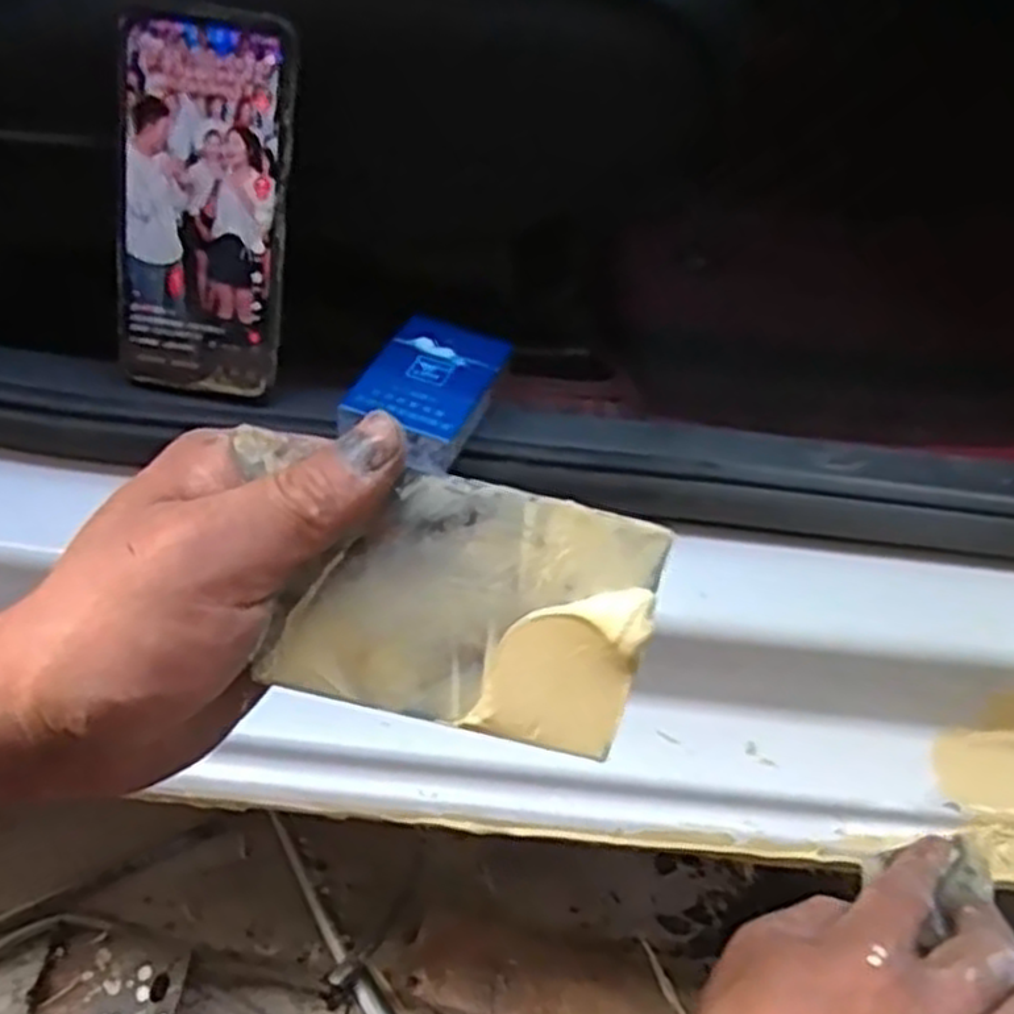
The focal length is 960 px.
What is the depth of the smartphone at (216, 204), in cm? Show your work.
Edges: (209, 15), (204, 393)
Real size parallel to the image plane ≈ 17.2 cm
Size in the image = √((209 − 204)² + (393 − 15)²) = 378 px
Distance = focal length × real size / size in the image = 960 × 17.2 / 378 = 43.7 cm
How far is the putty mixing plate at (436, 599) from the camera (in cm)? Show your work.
Edges: (272, 624), (626, 707)
Real size parallel to the image plane ≈ 10.8 cm
Size in the image = √((626 − 272)² + (707 − 624)²) = 364 px
Distance = focal length × real size / size in the image = 960 × 10.8 / 364 = 28.5 cm
